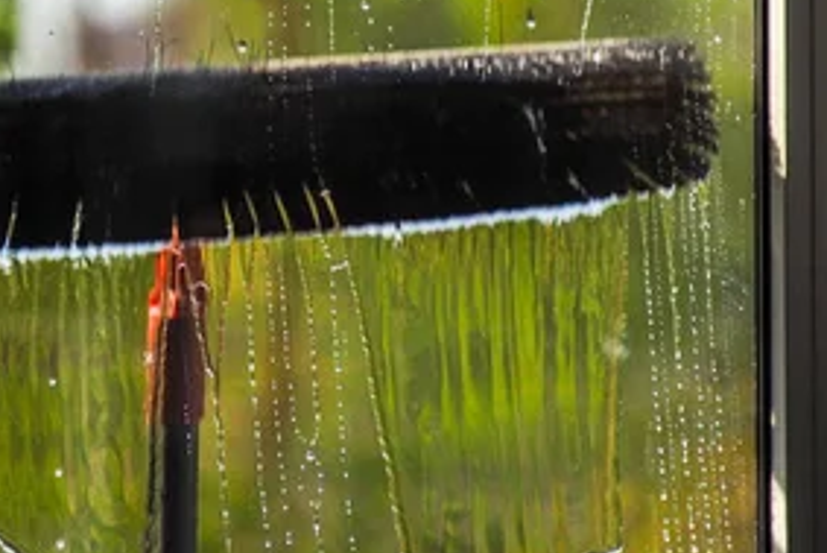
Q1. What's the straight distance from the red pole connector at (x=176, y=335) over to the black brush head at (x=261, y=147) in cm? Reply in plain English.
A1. The vector from the red pole connector at (x=176, y=335) to the black brush head at (x=261, y=147) has a length of 9.4 centimetres.

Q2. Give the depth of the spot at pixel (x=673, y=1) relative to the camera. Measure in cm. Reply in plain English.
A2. The depth at the spot at pixel (x=673, y=1) is 120.3 centimetres.

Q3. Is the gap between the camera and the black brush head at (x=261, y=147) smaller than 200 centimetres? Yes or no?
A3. Yes

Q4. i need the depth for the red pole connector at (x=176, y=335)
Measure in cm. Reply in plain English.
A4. Measured from the camera, the red pole connector at (x=176, y=335) is 111.8 centimetres away.

